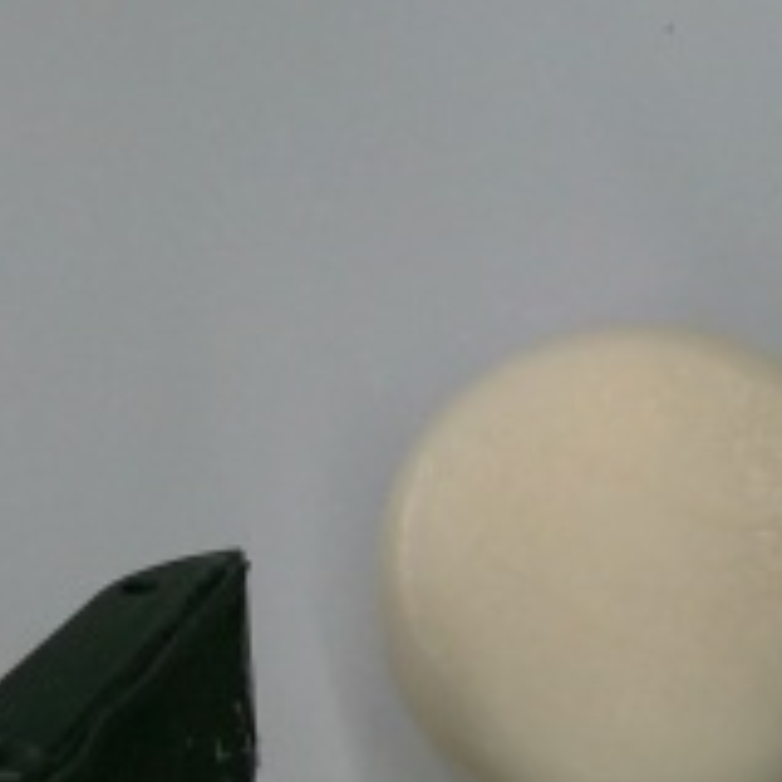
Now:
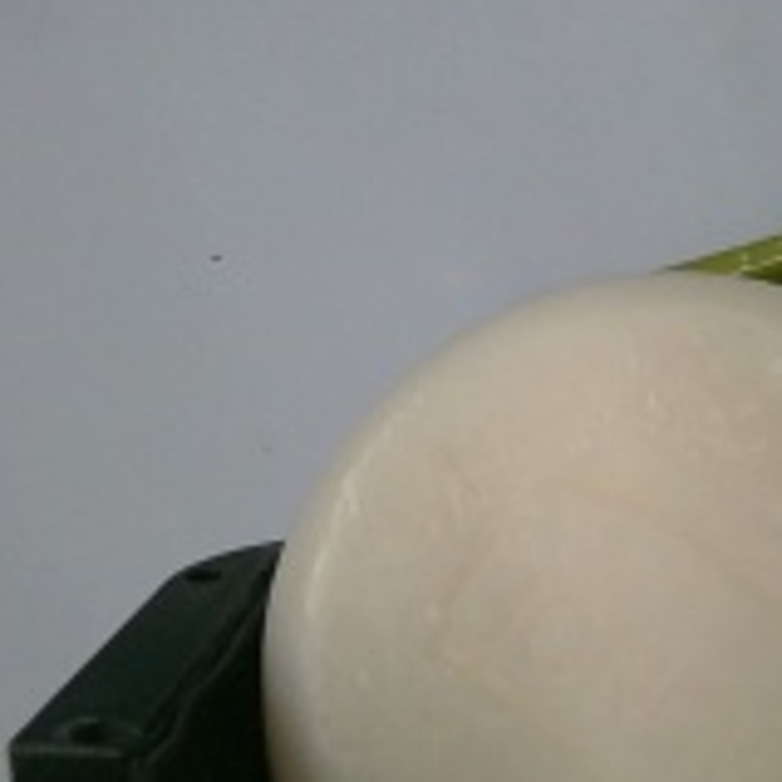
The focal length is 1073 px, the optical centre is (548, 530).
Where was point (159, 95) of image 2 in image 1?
out of view
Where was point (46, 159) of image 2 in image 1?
out of view
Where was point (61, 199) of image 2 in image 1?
out of view
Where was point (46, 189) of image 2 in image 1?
out of view
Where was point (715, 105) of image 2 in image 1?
out of view
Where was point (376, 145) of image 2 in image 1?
out of view
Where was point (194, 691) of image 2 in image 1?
on the gripper
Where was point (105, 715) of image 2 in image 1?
on the gripper
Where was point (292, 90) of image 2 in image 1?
out of view
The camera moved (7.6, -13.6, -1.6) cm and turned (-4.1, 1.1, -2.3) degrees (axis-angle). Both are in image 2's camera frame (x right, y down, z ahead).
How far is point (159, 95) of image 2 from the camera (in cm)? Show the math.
Match in image 1: out of view, so can't triangulate
Depth ≈ 24.0 cm
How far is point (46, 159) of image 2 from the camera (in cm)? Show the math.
Match in image 1: out of view, so can't triangulate
Depth ≈ 23.7 cm
